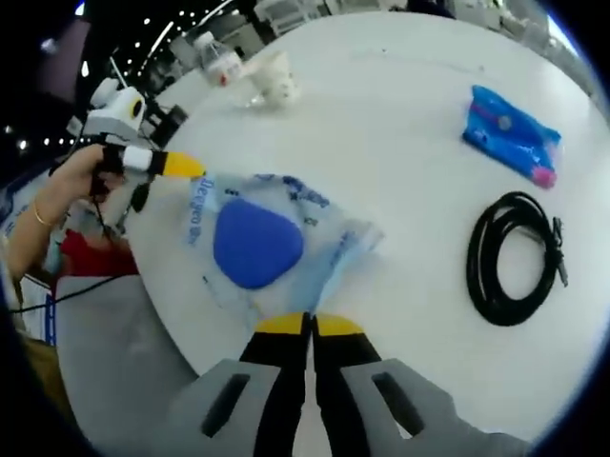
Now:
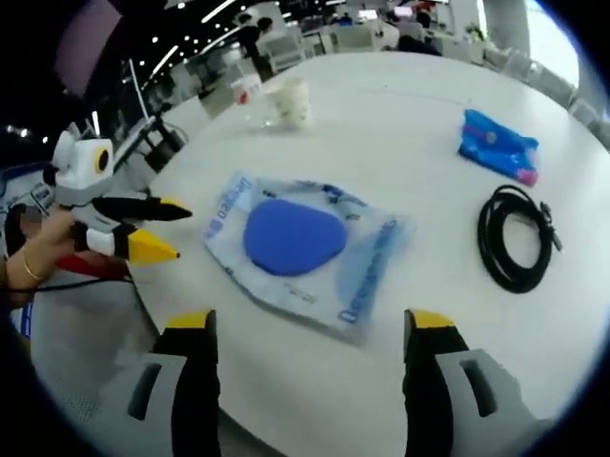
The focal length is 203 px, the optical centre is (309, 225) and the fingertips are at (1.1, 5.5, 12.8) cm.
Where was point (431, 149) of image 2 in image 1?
[427, 132]
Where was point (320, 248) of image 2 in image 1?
[276, 258]
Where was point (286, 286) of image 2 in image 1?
[247, 299]
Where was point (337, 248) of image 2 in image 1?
[293, 260]
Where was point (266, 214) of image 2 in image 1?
[231, 218]
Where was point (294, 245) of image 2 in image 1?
[253, 255]
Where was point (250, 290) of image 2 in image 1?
[221, 302]
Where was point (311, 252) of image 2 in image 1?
[268, 264]
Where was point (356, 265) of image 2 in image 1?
[309, 281]
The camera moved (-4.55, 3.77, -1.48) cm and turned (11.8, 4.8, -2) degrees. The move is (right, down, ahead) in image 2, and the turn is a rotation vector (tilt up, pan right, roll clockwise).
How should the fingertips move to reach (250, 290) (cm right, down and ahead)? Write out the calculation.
Match in image 1: (221, 302)
Lens distortion: too large to triangulate
Depth by eye ≈ 16.4 cm
Right of the camera ≈ -5.1 cm
Down from the camera ≈ 5.7 cm
From the fingertips = (right, down, depth) - fingertips = (-5.1, 5.7, 16.4) - (1.1, 5.5, 12.8) = (-6.2, 0.2, 3.6) cm
Between the fingers? no
